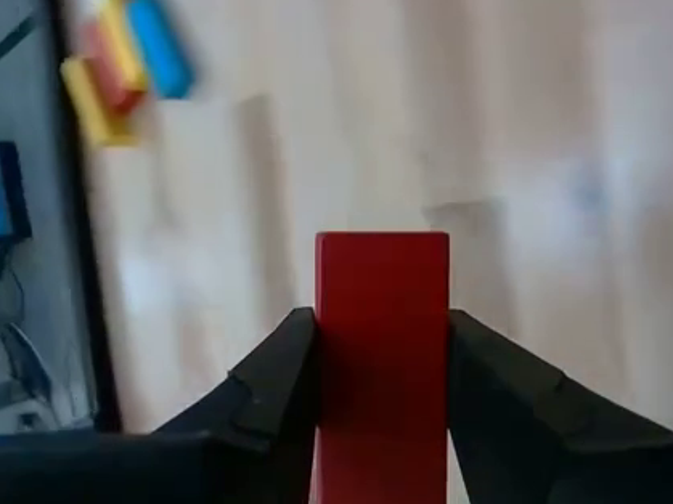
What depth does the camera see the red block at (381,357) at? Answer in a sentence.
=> The depth is 9.4 centimetres.
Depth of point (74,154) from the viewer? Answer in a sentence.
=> That's 44.8 centimetres.
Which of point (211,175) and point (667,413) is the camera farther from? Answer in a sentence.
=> It's point (211,175).
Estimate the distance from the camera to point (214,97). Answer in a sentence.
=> The depth is 33.9 centimetres.
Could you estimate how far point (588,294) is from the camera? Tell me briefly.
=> Roughly 21.4 centimetres.
